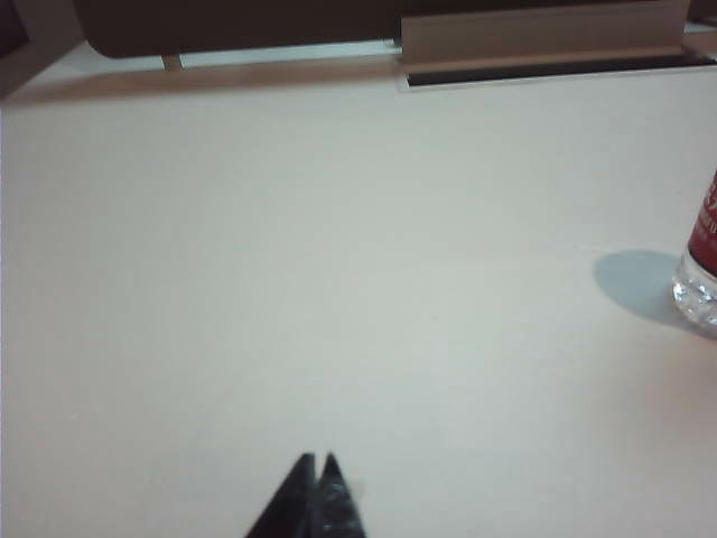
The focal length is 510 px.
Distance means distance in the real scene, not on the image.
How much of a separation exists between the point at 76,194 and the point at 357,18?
44.9 cm

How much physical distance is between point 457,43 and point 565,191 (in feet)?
1.23

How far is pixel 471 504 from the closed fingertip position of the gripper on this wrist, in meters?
0.14

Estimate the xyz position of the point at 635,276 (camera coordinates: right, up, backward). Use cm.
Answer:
(16.4, -0.4, -31.4)

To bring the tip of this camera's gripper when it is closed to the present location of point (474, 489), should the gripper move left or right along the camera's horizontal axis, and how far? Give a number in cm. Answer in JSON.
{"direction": "right", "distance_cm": 5.4}

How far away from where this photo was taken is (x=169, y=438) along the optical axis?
0.24 metres

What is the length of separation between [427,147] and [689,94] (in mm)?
295

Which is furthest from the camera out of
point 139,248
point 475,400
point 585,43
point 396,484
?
point 585,43

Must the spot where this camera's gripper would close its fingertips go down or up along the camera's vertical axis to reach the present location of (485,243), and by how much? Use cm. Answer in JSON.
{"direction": "up", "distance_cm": 5.6}

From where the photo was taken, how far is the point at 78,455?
0.24 meters

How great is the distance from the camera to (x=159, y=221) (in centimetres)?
40.1

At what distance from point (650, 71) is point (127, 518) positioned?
67.1cm

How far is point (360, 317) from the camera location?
0.984 feet

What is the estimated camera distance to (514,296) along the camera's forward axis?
30.7cm

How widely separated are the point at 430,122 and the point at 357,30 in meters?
0.28

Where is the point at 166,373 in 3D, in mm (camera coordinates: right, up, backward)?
(-109, -56, -276)

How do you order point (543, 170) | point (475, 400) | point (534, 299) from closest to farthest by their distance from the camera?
point (475, 400) → point (534, 299) → point (543, 170)

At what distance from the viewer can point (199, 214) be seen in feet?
1.33

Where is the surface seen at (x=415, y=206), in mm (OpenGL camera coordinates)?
(37, 49, -395)

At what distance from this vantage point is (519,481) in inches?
8.50

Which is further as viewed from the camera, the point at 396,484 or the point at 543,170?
the point at 543,170

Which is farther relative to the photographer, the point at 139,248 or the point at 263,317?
the point at 139,248

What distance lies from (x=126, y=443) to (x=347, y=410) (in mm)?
106

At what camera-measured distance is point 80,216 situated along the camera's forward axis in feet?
1.36

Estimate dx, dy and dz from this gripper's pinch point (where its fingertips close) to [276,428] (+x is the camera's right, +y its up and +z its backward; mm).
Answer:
(-35, -38, -149)

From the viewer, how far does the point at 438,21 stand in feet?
2.19

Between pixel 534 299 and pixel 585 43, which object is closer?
pixel 534 299
